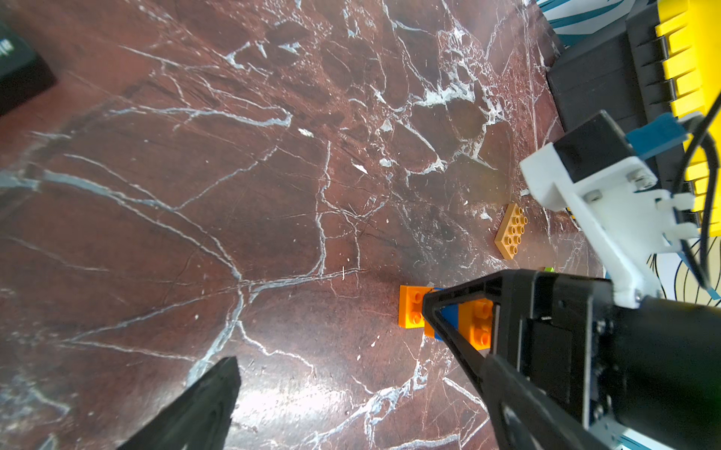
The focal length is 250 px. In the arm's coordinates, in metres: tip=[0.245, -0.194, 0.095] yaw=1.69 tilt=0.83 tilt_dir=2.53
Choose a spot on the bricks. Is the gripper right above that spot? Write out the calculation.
Bricks: pixel (412, 312)
Going straight down, the gripper lands at: (283, 321)
Offset right in the image ≈ 0.104 m
Offset up in the image ≈ -0.004 m
Image right, in the arm's axes = (cos(yaw), sin(yaw)) = (cos(1.69), sin(1.69)) = (-0.119, 0.993)
Image up, in the arm's axes = (-sin(yaw), cos(yaw)) = (-0.993, -0.119)
Move = offset right * image right + offset up * image up = 0.104 * (-0.119, 0.993) + (-0.004) * (-0.993, -0.119) = (-0.008, 0.104) m
Goal = tip + move = (0.245, -0.194) + (-0.008, 0.104) = (0.237, -0.090) m
Length of the move = sqrt((-0.008)^2 + 0.104^2) = 0.104 m
Lined up (within 0.02 m)? 0.104 >= 0.02, so no
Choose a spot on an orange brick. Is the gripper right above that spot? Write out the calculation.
Orange brick: pixel (511, 231)
Going straight down, the gripper lands at: (283, 321)
Offset right in the image ≈ 0.274 m
Offset up in the image ≈ 0.066 m
Image right, in the arm's axes = (cos(yaw), sin(yaw)) = (cos(1.69), sin(1.69)) = (-0.119, 0.993)
Image up, in the arm's axes = (-sin(yaw), cos(yaw)) = (-0.993, -0.119)
Move = offset right * image right + offset up * image up = 0.274 * (-0.119, 0.993) + 0.066 * (-0.993, -0.119) = (-0.098, 0.264) m
Goal = tip + move = (0.245, -0.194) + (-0.098, 0.264) = (0.147, 0.070) m
Length of the move = sqrt((-0.098)^2 + 0.264^2) = 0.282 m
Lined up (within 0.02 m)? 0.282 >= 0.02, so no
